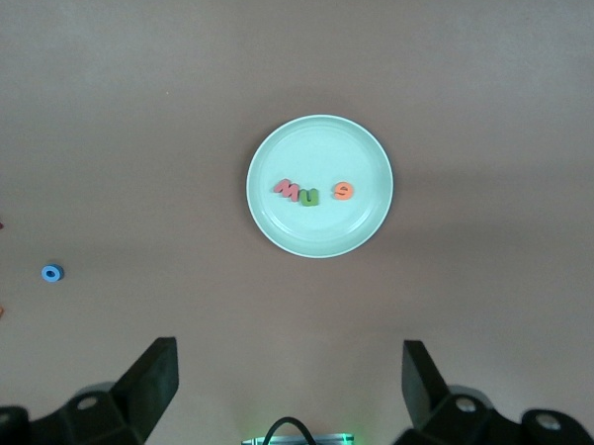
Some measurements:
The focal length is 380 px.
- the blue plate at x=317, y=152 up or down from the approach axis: up
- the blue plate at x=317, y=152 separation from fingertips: 383 mm
